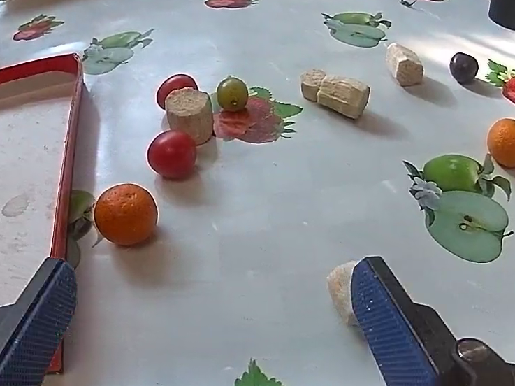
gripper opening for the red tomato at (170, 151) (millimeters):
32
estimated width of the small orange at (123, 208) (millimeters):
37
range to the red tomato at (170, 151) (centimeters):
27.4
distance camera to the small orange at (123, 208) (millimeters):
233
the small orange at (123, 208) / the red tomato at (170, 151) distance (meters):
0.056
